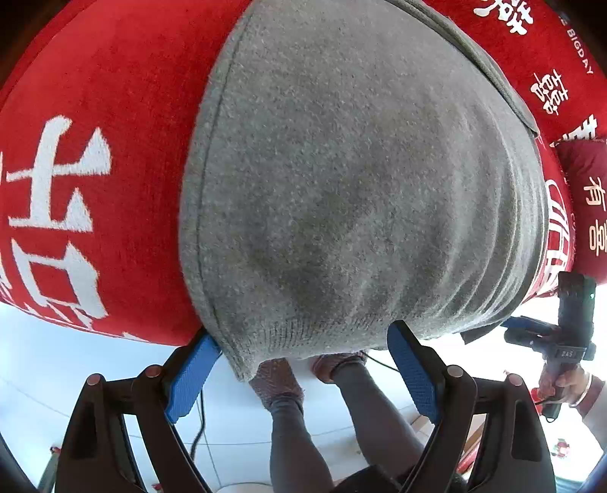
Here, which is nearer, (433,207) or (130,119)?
(130,119)

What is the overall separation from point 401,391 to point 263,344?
961 mm

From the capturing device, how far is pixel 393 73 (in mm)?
86

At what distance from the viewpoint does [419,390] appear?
0.07 meters

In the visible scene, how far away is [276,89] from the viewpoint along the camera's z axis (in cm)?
6.8

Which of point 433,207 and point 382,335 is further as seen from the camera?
point 382,335

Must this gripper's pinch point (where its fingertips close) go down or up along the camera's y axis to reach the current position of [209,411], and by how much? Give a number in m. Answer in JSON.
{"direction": "down", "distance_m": 0.415}

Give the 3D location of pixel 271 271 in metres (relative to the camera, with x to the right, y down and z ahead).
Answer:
(-0.013, 0.005, 0.091)

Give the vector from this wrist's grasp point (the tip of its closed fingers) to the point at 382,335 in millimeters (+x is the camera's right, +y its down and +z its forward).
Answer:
(47, 12, 1)

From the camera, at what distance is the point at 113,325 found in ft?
0.28

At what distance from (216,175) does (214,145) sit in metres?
0.01

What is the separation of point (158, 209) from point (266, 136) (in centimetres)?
4.9

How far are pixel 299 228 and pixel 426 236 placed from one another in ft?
0.22

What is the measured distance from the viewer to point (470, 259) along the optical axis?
0.12 metres

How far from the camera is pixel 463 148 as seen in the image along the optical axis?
0.10m

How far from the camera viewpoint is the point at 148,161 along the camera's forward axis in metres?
0.07

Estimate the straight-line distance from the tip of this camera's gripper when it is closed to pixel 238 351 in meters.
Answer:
0.04

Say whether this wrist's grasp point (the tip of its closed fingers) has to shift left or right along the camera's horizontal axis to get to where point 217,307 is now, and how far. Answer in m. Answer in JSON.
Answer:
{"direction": "left", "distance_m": 0.035}

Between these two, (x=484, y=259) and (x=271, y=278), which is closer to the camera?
(x=271, y=278)

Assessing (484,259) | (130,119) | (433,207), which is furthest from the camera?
(484,259)

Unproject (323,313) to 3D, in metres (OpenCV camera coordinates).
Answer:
(0.008, 0.025, 0.105)

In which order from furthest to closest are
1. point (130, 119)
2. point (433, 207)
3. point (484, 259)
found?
point (484, 259) → point (433, 207) → point (130, 119)

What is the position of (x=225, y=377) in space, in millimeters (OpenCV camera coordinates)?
(-220, 328, 561)

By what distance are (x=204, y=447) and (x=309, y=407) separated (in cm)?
39.8

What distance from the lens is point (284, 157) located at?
0.08m

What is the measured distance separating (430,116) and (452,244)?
0.07 meters

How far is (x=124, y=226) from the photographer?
0.236ft
